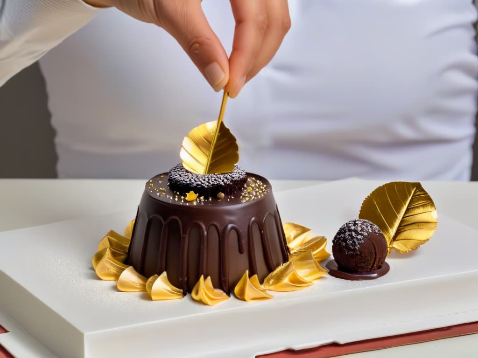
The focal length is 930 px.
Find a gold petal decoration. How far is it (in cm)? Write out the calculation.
Location: (210, 147)
Edges: (196, 173), (227, 94)
Span in pixels = sqrt((227 - 196)^2 + (173 - 94)^2) = 85 px
Real span: about 5.8 cm
Distance from the camera = focal length * real span / span in pixels = 930 * 5.8 / 85 = 63.5 cm
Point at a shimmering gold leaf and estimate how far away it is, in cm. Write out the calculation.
Location: (401, 214)
Edges: (371, 193), (431, 236)
Span in pixels = sqrt((431 - 371)^2 + (236 - 193)^2) = 74 px
Real span: about 5.2 cm
Distance from the camera = focal length * real span / span in pixels = 930 * 5.2 / 74 = 65.4 cm
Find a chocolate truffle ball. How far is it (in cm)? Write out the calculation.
Location: (359, 246)
Edges: (332, 244), (387, 248)
Span in pixels = sqrt((387 - 332)^2 + (248 - 244)^2) = 55 px
Real span: about 3.5 cm
Distance from the camera = focal length * real span / span in pixels = 930 * 3.5 / 55 = 59.2 cm
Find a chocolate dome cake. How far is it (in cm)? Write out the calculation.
Location: (207, 229)
Edges: (134, 230), (281, 227)
Span in pixels = sqrt((281 - 134)^2 + (230 - 227)^2) = 147 px
Real span: about 9.5 cm
Distance from the camera = focal length * real span / span in pixels = 930 * 9.5 / 147 = 60.1 cm
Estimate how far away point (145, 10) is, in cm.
58.1
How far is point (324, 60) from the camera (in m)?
0.87
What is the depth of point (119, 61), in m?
0.86
